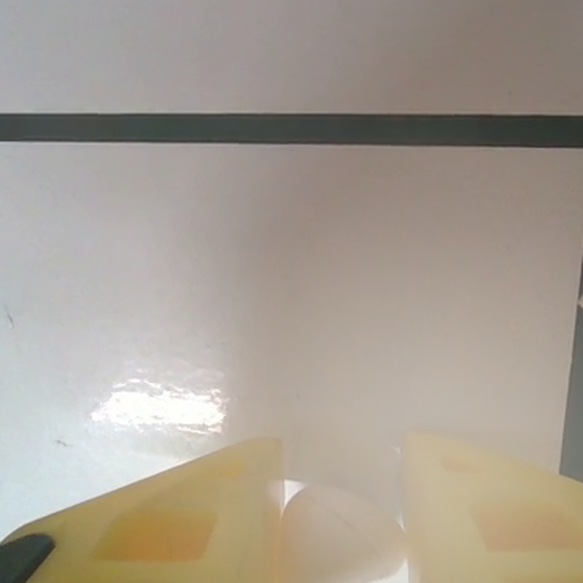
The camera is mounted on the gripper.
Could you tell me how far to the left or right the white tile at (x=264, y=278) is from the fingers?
left by 1.1 cm
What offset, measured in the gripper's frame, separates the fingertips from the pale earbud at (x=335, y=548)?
left by 0.1 cm, down by 0.9 cm, back by 0.7 cm
